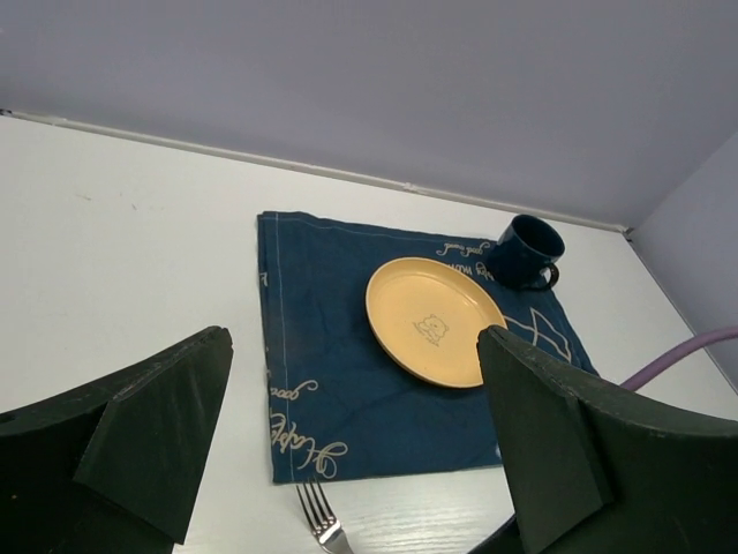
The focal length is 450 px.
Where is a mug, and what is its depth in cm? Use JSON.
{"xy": [527, 247], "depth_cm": 64.2}
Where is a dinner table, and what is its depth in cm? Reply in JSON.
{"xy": [115, 231], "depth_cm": 51.9}
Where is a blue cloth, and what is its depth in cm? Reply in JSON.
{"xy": [334, 346], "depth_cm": 51.1}
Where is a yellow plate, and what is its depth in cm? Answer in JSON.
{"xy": [404, 294], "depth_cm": 59.9}
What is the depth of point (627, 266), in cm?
87.3
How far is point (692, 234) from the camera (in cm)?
87.9
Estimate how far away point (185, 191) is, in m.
0.601
